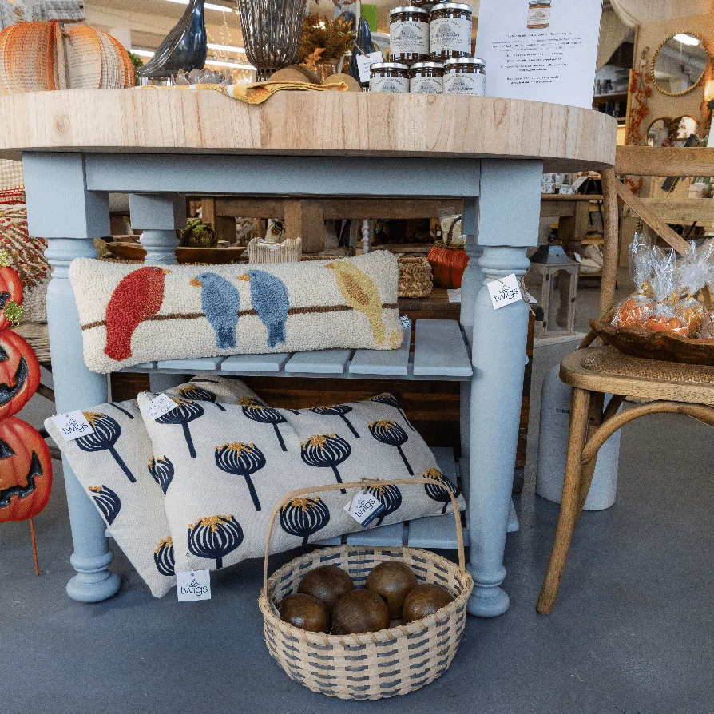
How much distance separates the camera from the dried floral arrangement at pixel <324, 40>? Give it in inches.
That's 97.7 in.

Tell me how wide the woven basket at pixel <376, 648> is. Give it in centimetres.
That'd be about 31.9 cm.

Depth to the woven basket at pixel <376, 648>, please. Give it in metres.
It's roughly 1.669 m from the lens.

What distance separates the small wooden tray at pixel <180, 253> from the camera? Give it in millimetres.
Maybe 2727 mm.

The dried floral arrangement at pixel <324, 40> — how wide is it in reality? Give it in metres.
Something like 0.143 m.

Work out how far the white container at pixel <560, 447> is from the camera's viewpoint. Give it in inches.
That's 93.2 in.

